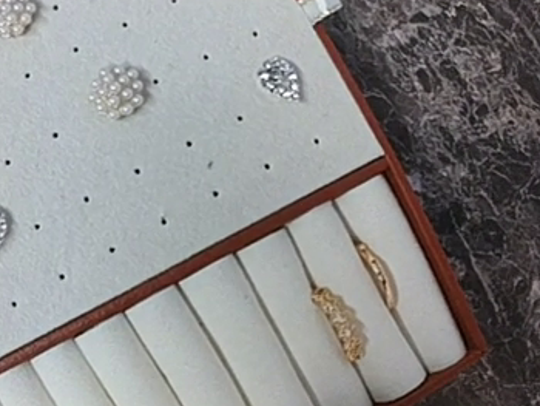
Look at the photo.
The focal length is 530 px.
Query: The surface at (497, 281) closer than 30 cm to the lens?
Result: yes
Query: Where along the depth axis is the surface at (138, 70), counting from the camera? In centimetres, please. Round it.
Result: Roughly 13 cm from the viewpoint.
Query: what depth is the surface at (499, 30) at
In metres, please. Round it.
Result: Looks like 0.17 m.
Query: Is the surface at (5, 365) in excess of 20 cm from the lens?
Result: no
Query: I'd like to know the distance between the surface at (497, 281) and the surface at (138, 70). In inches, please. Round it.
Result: Roughly 5 in in a straight line.
